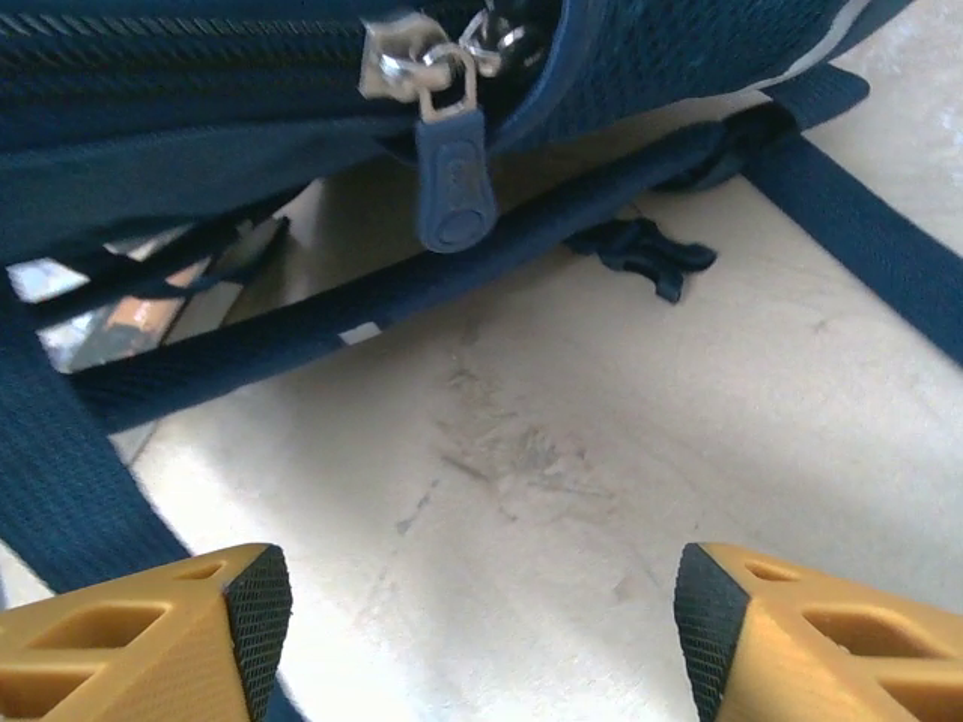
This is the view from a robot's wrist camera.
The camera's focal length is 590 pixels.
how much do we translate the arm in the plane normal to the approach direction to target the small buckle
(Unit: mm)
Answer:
right 66 mm, then up 4 mm
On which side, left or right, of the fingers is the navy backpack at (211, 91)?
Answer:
left
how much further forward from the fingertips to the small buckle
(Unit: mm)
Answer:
approximately 160 mm
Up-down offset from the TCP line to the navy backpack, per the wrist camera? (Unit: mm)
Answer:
up 68 mm
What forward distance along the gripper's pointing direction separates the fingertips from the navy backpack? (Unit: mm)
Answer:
approximately 49 mm
